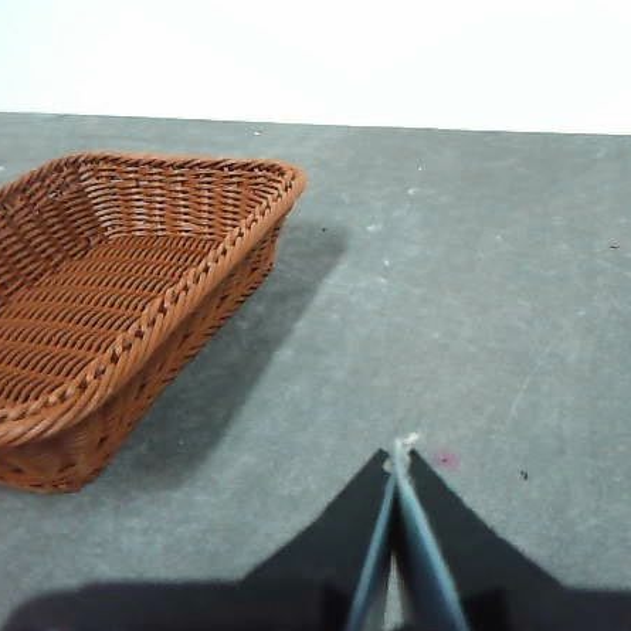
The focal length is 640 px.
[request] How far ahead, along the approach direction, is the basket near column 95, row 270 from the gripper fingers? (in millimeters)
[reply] Along where the gripper points, the separation between its tips and the basket near column 95, row 270 is 306mm.
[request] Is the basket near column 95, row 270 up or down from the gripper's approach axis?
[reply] For pointing at the basket near column 95, row 270, the required vertical shift in the gripper's frame is down.
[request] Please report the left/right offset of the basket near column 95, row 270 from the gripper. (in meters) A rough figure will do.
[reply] Compared with the fingertips, the basket near column 95, row 270 sits off to the side by 0.21m to the left.
